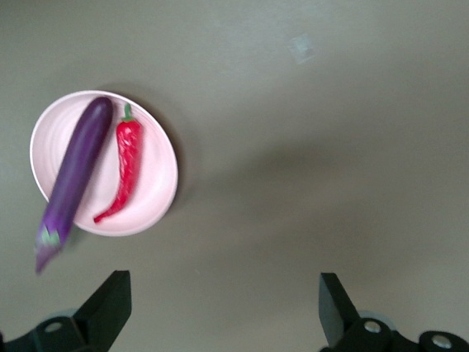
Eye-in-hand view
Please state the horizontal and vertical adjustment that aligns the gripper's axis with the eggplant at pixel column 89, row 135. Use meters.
Just 0.187 meters left and 0.069 meters up.
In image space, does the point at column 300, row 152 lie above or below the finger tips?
The point at column 300, row 152 appears above the finger tips in the photo.
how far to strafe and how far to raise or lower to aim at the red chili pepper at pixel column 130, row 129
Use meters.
0.140 meters left and 0.076 meters up to line up with the red chili pepper at pixel column 130, row 129.
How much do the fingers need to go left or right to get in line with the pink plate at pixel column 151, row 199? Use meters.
Looks like 0.126 meters left.
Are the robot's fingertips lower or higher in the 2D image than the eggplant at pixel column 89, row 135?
The robot's fingertips are lower in the 2D image.
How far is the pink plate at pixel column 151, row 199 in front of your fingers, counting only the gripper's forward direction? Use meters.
0.289 meters forward.
